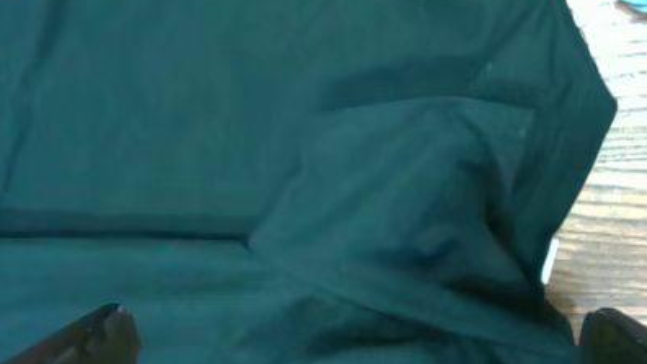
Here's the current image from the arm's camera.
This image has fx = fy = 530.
Counting only the direction the gripper points, the white tag @ column 551, row 258 is ahead of the jaw tips by 6.9 inches.
The folded shoulder cloth @ column 409, row 211 lies ahead of the gripper tips, along the gripper axis, by 7.1 inches.
Compared with the jaws, the white tag @ column 551, row 258 is off to the right.
The sideways correction needed to align the end effector with the folded shoulder cloth @ column 409, row 211 is 1.1 inches right.
